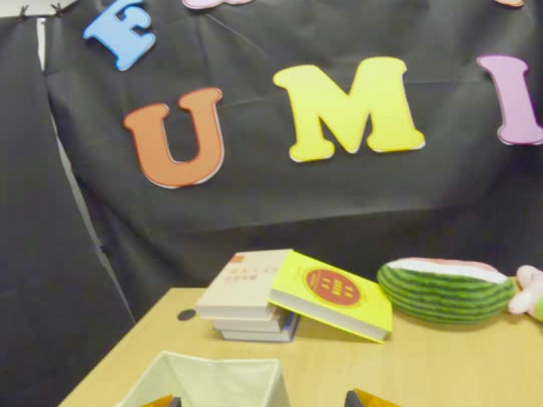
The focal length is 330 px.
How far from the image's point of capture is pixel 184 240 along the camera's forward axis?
107.0 centimetres

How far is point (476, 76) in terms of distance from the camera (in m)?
0.74

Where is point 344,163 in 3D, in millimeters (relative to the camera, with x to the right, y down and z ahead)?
(200, -133, 906)

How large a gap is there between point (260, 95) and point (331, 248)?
0.55m

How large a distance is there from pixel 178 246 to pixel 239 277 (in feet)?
1.34

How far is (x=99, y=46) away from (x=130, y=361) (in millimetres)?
1188

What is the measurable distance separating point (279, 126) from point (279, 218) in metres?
0.31

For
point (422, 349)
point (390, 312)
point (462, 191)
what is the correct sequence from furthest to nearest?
point (462, 191) → point (390, 312) → point (422, 349)

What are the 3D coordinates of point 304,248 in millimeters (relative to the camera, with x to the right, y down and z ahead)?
(100, 152, 979)

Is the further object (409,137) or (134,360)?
(409,137)

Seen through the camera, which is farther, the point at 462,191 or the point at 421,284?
the point at 462,191

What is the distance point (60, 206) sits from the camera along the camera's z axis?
1.01 m

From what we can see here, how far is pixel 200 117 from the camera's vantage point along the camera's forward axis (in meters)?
0.96

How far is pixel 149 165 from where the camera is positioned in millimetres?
1038

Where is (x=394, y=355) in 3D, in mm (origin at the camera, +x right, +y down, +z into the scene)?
(239, 316, 531)

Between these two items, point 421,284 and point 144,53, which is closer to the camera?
point 421,284

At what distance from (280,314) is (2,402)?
0.98 metres

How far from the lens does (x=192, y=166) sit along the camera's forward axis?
1005 millimetres

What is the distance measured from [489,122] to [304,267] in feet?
2.31

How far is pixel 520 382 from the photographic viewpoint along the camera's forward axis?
36.6cm

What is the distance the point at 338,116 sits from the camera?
0.88 m

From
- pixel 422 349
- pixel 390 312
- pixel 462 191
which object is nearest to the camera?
pixel 422 349

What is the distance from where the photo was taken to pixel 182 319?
81.0 centimetres
